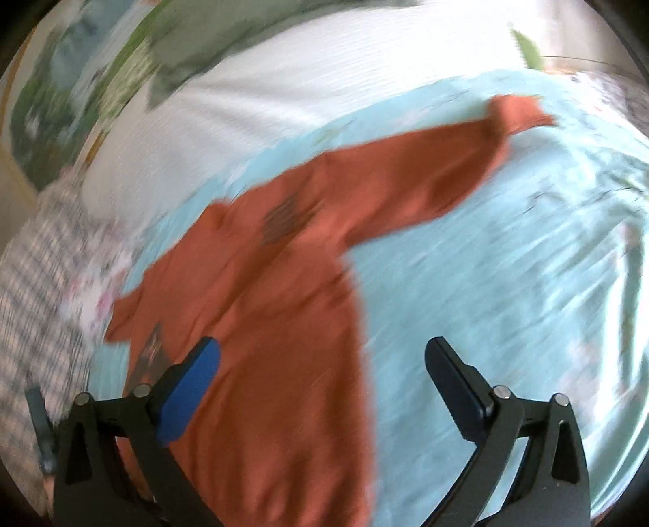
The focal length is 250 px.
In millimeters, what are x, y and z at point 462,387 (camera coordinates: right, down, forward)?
(49, 41, 72)

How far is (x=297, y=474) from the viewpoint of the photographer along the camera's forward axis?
0.133 metres

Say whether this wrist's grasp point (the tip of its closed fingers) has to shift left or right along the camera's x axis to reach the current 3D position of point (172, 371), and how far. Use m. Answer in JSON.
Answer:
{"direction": "left", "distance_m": 0.056}

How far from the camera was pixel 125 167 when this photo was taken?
1.659ft

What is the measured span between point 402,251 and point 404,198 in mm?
73

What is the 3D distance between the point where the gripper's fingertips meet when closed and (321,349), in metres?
0.071

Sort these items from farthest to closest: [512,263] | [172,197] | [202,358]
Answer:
[172,197] → [512,263] → [202,358]

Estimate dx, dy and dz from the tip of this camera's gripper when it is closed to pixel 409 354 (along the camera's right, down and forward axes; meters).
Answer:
(0.057, 0.019, 0.024)

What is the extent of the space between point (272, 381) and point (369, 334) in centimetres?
9.4

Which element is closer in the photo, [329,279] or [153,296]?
[329,279]

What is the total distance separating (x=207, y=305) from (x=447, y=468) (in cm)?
34.8

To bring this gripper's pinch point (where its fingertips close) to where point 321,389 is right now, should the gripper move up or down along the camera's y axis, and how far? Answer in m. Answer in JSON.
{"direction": "down", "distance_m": 0.050}

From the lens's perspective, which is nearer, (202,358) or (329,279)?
(202,358)

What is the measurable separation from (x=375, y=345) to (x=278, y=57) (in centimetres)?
56.2

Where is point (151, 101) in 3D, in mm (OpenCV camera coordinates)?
(-410, -411, 393)

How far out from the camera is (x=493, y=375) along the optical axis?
0.116m

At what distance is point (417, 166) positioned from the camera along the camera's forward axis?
277 mm

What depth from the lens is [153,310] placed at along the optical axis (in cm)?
41.0

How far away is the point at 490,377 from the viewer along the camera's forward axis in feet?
0.381

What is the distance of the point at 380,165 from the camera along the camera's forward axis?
1.016ft

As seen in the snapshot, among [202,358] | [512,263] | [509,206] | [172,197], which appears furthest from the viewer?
[172,197]

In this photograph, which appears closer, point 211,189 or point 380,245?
point 380,245

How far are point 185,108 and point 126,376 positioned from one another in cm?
58.8

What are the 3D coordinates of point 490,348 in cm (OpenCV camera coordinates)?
(10.6, 4.9, 12.7)

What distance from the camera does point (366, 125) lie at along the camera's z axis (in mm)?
411

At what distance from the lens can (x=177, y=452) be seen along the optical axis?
0.637ft

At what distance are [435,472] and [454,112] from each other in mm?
469
